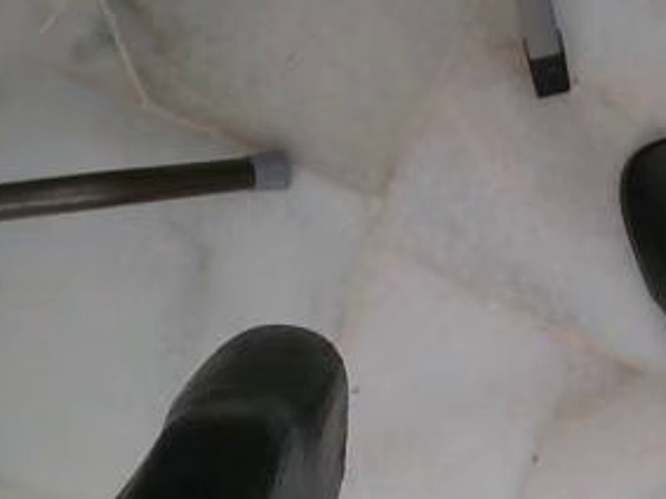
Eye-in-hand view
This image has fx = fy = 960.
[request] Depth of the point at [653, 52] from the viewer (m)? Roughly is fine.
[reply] 0.59
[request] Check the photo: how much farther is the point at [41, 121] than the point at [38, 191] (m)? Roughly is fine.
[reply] 0.11
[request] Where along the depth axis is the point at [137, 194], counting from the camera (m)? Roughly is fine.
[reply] 0.59
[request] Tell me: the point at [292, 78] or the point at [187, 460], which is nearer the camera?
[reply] point at [187, 460]
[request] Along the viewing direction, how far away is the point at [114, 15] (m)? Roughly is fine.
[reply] 0.67
